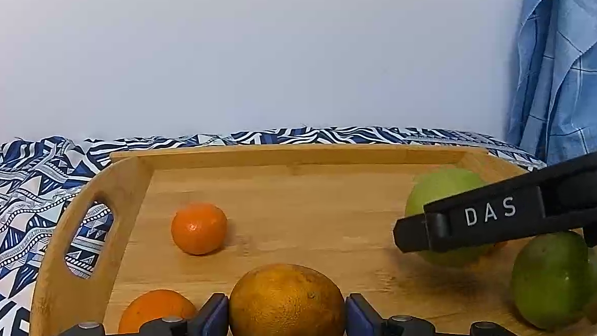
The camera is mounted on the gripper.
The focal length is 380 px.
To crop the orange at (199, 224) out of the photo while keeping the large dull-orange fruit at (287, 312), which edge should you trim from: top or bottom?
Top.

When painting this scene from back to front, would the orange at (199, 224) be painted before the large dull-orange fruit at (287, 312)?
Yes.

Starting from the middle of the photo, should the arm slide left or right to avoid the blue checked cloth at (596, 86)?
Left.

